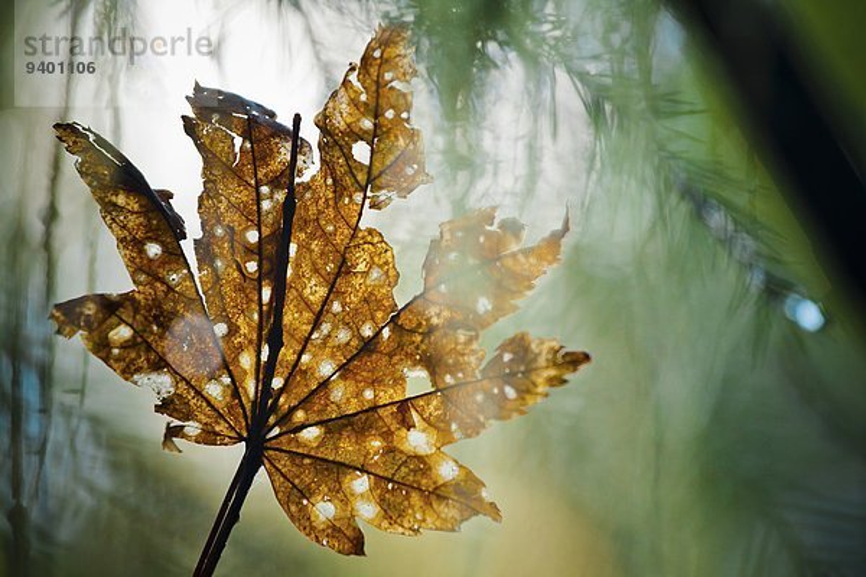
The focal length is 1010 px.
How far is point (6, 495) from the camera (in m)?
0.163
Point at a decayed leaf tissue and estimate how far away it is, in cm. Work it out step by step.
Position in the image: (316, 309)
Endpoints: (74, 123), (498, 517)
Apparent size = sqrt((498 - 74)^2 + (517 - 123)^2) = 579 px
Actual size ≈ 8.0 cm
Depth = focal length * actual size / apparent size = 1010 * 8.0 / 579 = 14.0 cm
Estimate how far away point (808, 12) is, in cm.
14.5
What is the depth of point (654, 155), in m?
0.157
